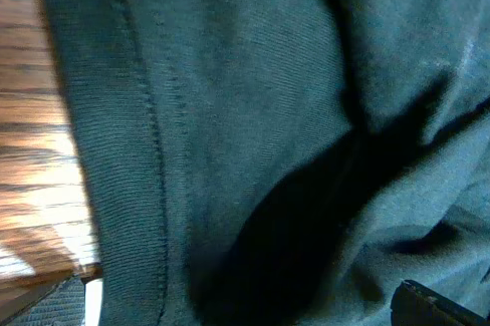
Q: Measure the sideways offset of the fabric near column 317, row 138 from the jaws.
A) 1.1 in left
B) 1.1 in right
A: B) 1.1 in right
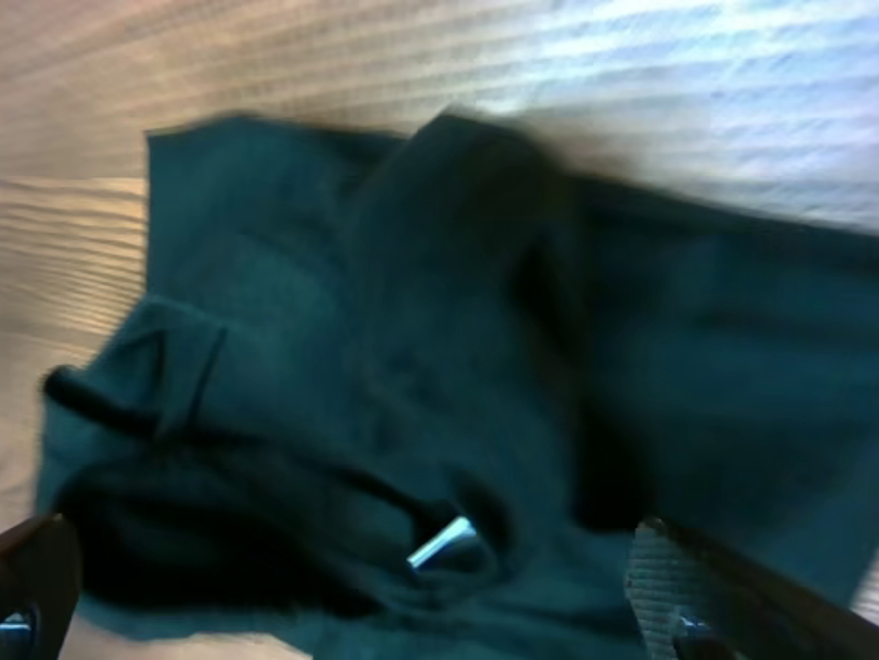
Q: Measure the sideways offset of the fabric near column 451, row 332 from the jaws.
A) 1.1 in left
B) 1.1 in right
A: B) 1.1 in right
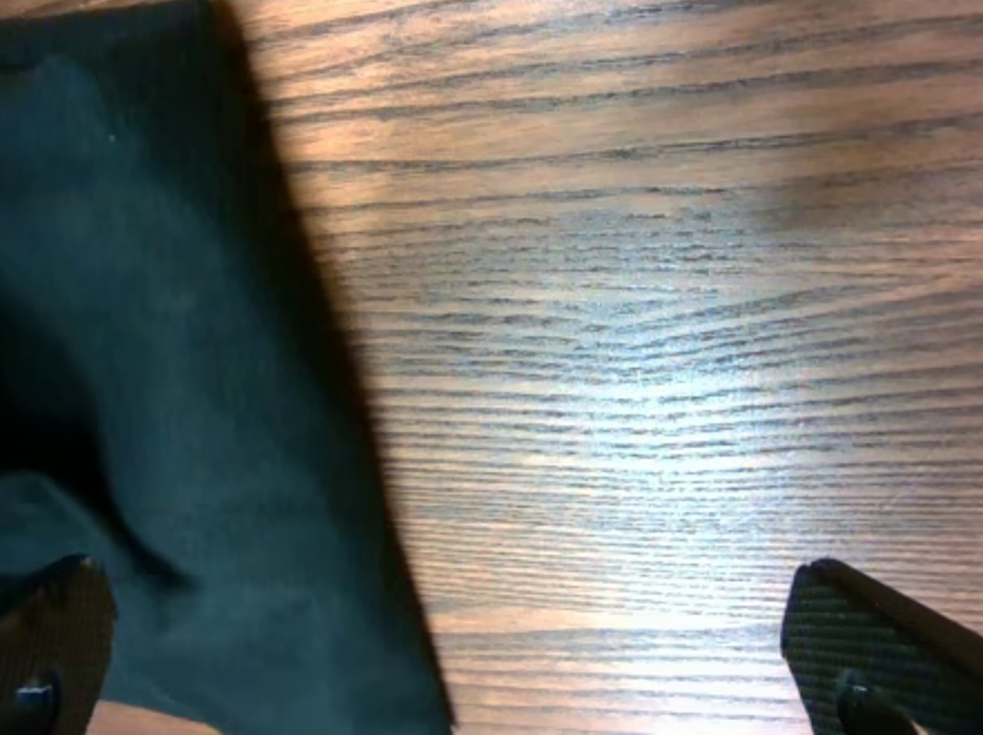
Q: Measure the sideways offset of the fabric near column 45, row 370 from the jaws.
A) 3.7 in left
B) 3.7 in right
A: A) 3.7 in left
